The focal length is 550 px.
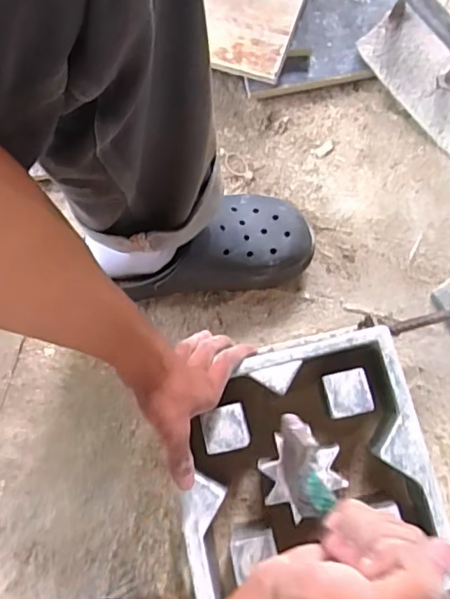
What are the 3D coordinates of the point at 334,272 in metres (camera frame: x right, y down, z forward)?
(0.135, -0.034, 0.667)

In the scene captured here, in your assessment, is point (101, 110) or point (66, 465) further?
point (66, 465)

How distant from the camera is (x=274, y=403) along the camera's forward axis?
1.947 ft

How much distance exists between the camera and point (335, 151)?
694 millimetres

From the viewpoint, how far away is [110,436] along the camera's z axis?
0.646 m

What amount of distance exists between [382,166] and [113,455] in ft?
1.581

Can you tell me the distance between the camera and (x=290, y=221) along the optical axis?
61.9 cm

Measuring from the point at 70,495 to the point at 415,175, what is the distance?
1.855ft

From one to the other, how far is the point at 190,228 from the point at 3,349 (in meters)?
0.265

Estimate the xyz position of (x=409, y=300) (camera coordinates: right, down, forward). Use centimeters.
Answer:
(22.1, 0.1, 65.2)

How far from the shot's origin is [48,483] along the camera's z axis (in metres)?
0.639

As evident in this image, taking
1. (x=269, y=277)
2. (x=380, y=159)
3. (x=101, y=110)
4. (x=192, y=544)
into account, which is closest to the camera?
(x=101, y=110)

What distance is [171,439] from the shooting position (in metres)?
0.455

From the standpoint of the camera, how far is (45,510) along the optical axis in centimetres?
63.5

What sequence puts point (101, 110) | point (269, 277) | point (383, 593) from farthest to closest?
point (269, 277)
point (101, 110)
point (383, 593)

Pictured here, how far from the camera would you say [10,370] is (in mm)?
648

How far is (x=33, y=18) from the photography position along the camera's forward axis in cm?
21.5

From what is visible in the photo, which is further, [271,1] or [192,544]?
[271,1]

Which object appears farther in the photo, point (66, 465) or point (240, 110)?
point (240, 110)

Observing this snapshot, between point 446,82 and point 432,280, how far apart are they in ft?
0.855

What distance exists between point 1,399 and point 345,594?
1.623ft

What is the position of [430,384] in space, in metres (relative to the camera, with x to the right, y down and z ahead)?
(0.237, 0.096, 0.635)

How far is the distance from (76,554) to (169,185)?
42.9 centimetres
